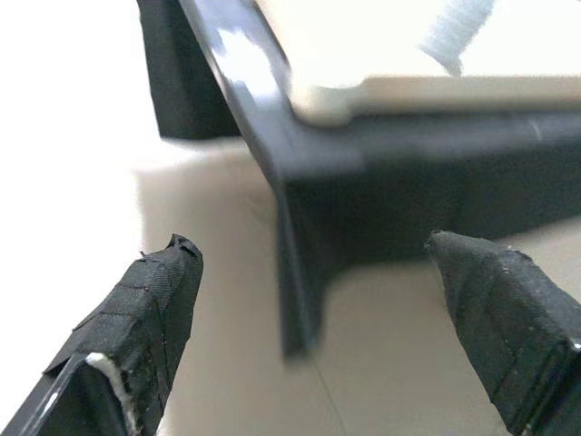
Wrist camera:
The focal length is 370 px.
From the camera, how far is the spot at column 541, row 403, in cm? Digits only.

6.4

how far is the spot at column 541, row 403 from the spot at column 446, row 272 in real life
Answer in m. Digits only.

0.039

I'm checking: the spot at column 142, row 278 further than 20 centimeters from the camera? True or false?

False

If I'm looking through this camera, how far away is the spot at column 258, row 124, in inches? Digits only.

9.9

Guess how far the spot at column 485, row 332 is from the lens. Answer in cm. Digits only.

7.9

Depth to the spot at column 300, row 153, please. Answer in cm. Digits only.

23.6

